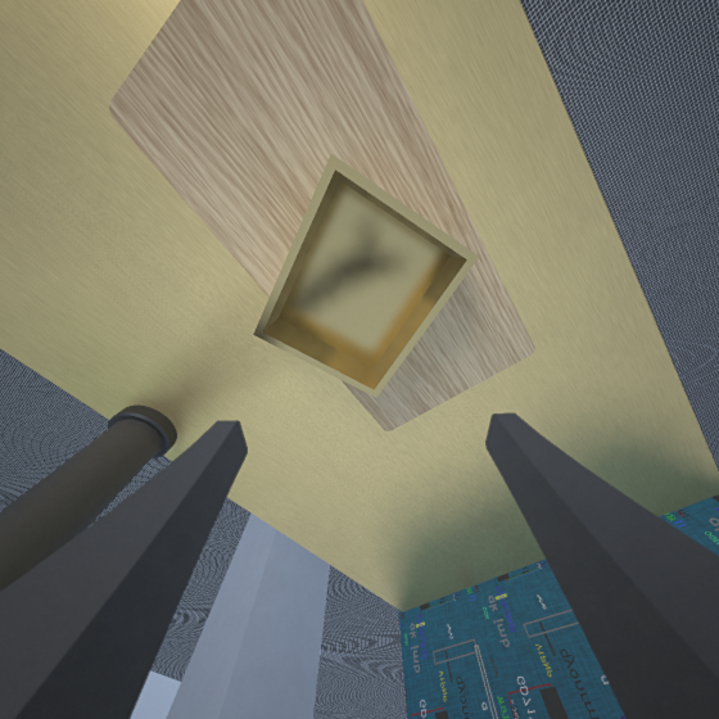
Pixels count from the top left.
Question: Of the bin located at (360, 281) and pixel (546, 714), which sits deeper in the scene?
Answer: Pixel (546, 714)

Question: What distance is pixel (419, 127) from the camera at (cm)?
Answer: 24.8 cm

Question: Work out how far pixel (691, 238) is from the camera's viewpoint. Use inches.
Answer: 38.1 in

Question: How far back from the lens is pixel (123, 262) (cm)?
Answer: 30.8 cm

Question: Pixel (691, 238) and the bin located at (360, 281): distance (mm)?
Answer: 1424 mm

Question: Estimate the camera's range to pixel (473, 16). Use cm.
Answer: 21.7 cm

